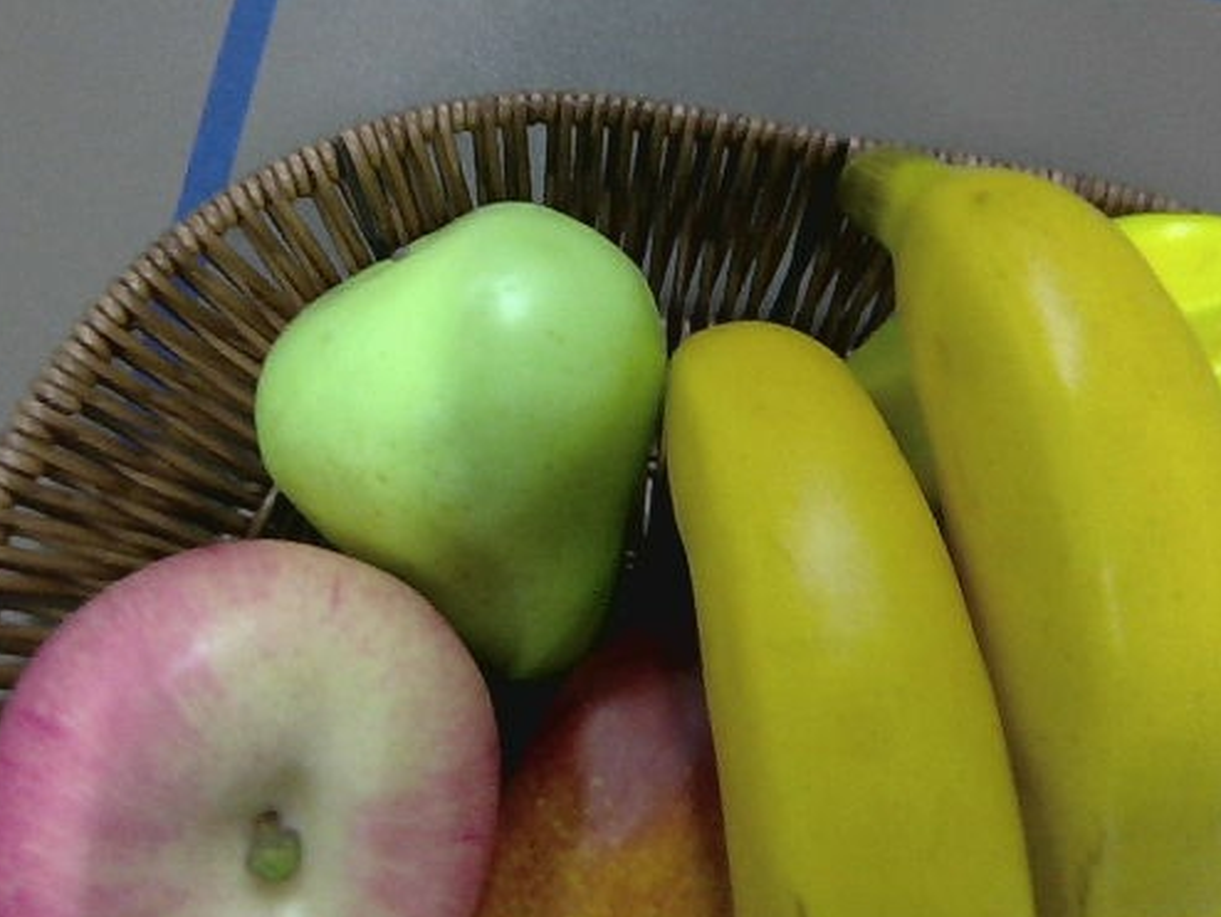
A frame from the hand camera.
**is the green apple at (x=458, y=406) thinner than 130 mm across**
Yes.

